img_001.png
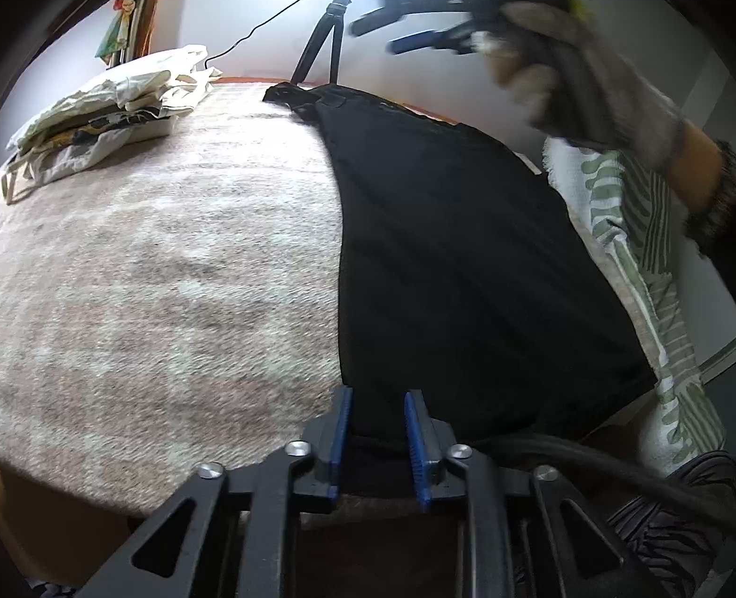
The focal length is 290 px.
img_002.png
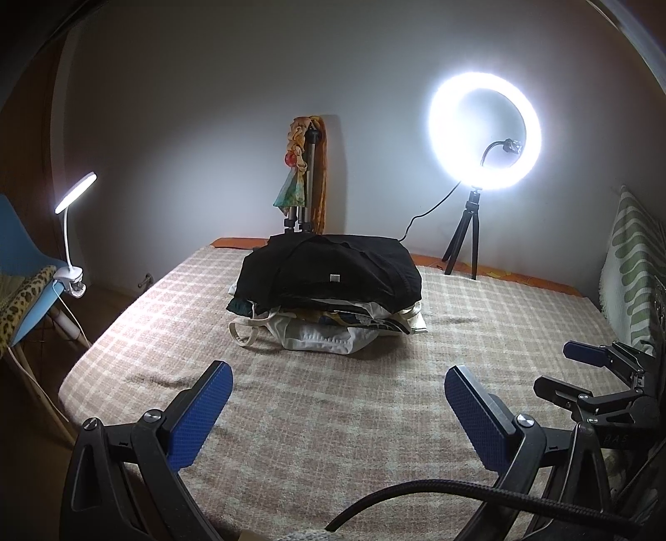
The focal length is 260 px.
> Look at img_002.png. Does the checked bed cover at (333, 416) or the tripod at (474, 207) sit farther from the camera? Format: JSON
{"answer": "tripod"}
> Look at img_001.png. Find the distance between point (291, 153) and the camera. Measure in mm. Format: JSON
{"answer_mm": 231}
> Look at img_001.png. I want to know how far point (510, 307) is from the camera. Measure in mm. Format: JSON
{"answer_mm": 179}
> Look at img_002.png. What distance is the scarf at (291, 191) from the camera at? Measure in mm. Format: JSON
{"answer_mm": 536}
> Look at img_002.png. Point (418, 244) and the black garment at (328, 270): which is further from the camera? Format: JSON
{"answer": "point (418, 244)"}
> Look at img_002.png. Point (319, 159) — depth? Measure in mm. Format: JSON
{"answer_mm": 518}
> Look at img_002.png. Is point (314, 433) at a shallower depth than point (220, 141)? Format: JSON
{"answer": true}
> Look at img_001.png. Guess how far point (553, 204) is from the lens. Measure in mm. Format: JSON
{"answer_mm": 355}
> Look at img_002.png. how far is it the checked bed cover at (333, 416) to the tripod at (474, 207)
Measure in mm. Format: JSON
{"answer_mm": 498}
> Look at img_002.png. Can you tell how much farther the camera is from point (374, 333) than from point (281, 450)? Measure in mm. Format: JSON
{"answer_mm": 120}
